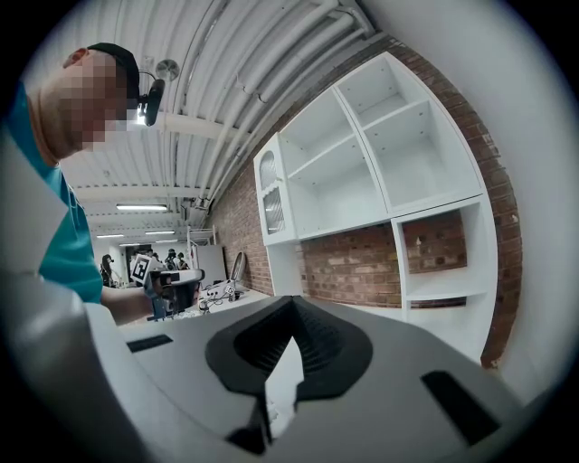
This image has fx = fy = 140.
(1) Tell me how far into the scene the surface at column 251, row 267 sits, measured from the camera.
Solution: about 1743 mm
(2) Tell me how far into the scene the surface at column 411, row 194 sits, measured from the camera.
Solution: about 466 mm
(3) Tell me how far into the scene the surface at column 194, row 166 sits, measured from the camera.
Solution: about 2124 mm
